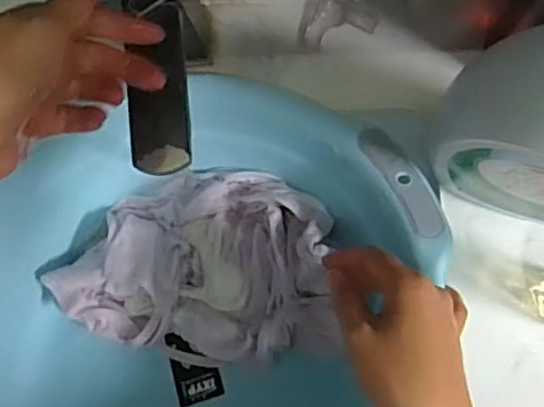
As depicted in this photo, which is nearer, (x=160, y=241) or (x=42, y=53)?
(x=42, y=53)

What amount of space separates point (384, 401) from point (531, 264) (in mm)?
238

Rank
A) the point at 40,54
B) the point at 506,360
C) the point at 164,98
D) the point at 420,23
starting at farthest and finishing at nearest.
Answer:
the point at 420,23 → the point at 506,360 → the point at 164,98 → the point at 40,54

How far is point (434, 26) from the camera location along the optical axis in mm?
560

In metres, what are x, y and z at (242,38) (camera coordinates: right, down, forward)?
(-0.025, -0.142, 0.556)

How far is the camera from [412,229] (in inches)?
17.66

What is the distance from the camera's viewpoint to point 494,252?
52.3cm

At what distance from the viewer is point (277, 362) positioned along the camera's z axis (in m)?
0.543

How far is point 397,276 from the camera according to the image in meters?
0.366

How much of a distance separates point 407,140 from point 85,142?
0.914 ft

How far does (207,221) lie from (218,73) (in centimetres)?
13.2

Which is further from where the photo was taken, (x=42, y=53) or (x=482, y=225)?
(x=482, y=225)

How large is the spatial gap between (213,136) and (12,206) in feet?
0.585

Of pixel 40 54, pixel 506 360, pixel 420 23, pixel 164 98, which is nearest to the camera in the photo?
pixel 40 54

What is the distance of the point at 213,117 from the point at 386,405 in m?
0.326

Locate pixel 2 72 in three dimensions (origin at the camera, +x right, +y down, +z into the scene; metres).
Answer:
(-0.114, -0.056, 0.279)

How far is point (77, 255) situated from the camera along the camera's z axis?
23.25 inches

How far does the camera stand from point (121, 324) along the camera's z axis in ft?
1.830

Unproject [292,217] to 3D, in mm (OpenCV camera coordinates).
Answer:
(18, 13, 565)

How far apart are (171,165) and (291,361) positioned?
0.214 meters

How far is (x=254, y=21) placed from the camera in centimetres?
55.5

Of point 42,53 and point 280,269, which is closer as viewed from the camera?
point 42,53

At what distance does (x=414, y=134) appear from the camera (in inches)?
20.99
